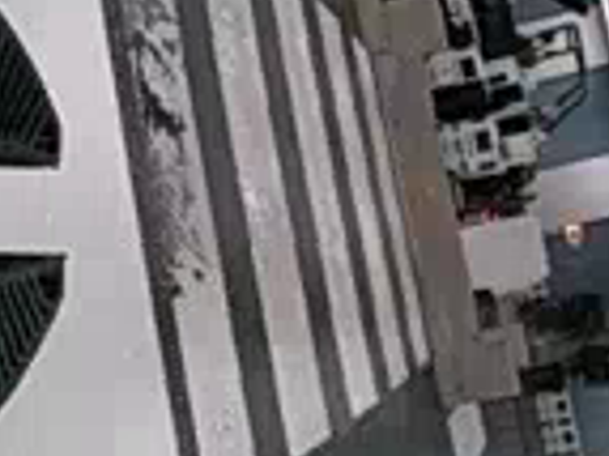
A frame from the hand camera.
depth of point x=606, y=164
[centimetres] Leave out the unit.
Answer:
1518.5
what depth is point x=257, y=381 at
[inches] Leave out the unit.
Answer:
120.8
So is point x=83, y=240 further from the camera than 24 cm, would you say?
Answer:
yes
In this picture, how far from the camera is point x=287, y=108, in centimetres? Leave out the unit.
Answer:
411.7
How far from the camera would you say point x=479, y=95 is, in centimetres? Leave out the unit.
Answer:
941.1
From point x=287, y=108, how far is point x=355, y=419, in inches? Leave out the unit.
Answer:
56.2
